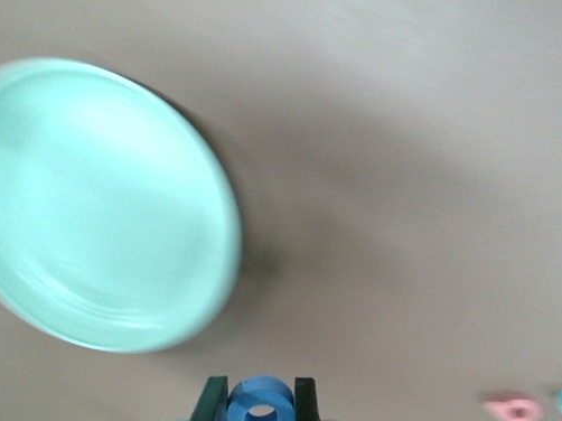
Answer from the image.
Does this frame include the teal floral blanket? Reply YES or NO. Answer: NO.
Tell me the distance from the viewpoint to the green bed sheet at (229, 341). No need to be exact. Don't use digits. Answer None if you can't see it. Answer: None
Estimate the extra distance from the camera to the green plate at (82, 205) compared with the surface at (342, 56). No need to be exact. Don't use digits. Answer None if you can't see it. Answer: Five centimetres.
